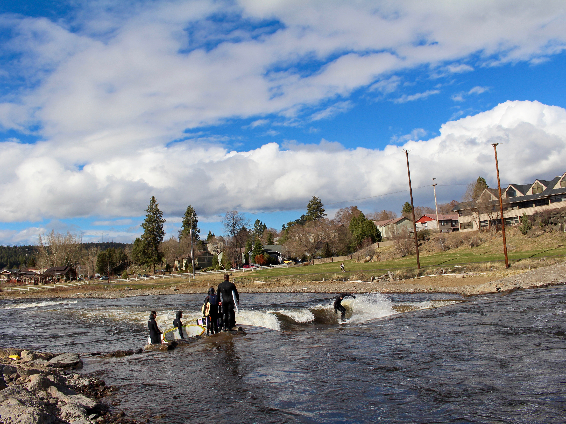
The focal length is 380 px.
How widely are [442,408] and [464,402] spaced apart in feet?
1.71

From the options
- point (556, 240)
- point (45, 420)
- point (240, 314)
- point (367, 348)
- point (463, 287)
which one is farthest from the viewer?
point (556, 240)

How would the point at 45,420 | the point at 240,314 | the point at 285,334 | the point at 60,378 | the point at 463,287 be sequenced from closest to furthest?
the point at 45,420, the point at 60,378, the point at 285,334, the point at 240,314, the point at 463,287

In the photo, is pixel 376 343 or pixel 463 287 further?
pixel 463 287

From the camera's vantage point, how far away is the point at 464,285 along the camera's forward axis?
2943 cm

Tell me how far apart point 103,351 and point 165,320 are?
7121mm

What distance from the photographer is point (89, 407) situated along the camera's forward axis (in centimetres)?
672

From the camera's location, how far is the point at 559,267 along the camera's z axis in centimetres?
2790

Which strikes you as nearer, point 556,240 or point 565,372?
point 565,372

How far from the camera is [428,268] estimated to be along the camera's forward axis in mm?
37011

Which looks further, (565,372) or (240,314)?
(240,314)

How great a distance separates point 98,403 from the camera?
705 centimetres

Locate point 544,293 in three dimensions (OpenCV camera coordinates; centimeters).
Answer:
(1465, 459, 2086)

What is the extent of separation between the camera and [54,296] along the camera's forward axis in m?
59.6

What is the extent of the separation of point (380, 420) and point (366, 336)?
7.48 metres

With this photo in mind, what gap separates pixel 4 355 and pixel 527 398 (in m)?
14.7

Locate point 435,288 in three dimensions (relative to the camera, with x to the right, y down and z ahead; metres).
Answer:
(11.95, 6.03, 29.22)

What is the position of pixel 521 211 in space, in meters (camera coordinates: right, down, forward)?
(37.70, 0.02, 58.86)

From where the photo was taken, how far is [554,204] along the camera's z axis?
55365 millimetres

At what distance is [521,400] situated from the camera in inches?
257

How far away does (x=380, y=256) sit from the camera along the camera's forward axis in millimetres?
59802

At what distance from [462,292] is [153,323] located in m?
21.2

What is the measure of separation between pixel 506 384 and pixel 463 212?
65364 millimetres
